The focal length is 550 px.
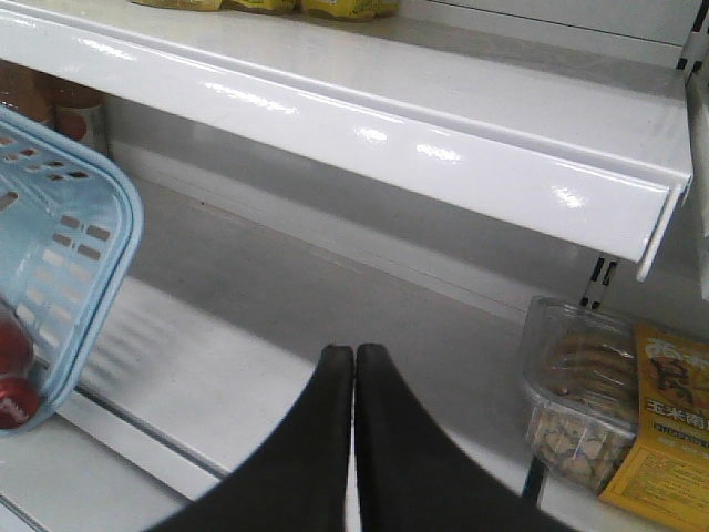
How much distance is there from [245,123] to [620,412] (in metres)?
0.336

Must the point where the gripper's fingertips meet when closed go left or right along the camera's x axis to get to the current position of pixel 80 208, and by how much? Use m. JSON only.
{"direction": "left", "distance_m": 0.241}

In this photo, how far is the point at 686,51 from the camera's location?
470mm

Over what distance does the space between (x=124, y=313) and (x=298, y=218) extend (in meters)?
0.257

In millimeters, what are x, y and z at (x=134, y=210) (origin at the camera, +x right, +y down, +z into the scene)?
(-163, -30, 402)

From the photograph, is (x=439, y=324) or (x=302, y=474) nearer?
(x=302, y=474)

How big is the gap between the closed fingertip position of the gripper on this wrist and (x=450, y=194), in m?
0.125

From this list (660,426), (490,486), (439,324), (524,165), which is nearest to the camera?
(490,486)

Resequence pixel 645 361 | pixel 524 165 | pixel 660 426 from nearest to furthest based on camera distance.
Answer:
pixel 524 165
pixel 660 426
pixel 645 361

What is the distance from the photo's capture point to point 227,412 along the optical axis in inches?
18.82

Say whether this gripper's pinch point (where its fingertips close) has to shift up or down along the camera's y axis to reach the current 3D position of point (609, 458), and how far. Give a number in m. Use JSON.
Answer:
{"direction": "down", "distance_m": 0.119}

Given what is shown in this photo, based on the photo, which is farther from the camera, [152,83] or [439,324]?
[439,324]

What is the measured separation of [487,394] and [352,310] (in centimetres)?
17.6

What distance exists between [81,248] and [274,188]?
11.50 inches

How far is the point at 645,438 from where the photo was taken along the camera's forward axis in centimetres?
37.8

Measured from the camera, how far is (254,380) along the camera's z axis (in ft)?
1.685

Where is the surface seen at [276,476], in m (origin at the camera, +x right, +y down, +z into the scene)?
(-0.010, 0.029, 0.070)

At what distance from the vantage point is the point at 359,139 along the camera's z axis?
238mm

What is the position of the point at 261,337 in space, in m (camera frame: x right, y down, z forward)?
(-0.099, 0.090, 0.566)

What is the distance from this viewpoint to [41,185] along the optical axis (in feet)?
1.640

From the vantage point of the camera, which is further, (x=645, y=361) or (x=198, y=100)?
(x=645, y=361)

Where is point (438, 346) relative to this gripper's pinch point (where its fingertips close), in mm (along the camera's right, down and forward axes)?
(88, 75, 475)

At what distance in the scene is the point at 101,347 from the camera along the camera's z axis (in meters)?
0.531

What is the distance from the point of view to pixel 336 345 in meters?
0.568

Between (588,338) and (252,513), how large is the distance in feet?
1.619

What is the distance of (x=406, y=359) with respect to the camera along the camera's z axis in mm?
569

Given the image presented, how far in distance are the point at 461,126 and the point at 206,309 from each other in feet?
1.438
